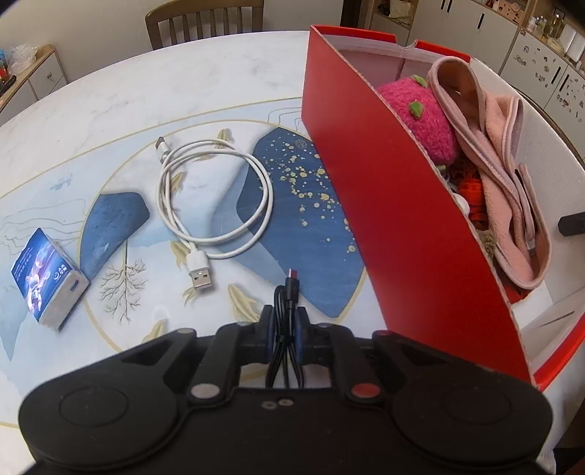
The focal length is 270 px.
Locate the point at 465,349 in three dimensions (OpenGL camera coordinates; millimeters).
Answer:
(71, -40, -88)

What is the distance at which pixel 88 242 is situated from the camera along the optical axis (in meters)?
0.184

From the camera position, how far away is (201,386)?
0.061 meters

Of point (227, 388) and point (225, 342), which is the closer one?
point (227, 388)

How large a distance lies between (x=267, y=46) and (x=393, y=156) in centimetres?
40.3

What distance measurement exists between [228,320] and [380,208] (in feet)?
0.369

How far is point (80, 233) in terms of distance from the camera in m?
0.188

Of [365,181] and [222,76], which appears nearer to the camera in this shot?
[365,181]

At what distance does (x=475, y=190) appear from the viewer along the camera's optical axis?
0.184 meters

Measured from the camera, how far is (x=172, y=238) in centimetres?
19.0

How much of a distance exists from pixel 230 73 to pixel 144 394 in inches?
15.06

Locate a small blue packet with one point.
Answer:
[46,278]

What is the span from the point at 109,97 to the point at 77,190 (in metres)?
0.195

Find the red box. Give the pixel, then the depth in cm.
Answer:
[402, 205], 11.7 cm

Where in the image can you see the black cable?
[287,311]

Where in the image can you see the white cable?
(216, 197)

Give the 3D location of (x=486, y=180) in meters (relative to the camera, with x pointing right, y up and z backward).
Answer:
(0.158, 0.057, -0.170)

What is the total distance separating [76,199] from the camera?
0.670 feet

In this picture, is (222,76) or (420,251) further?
(222,76)

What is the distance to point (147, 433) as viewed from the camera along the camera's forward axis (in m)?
0.041

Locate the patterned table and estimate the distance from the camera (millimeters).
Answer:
(110, 110), 274 millimeters

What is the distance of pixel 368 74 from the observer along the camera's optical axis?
213mm
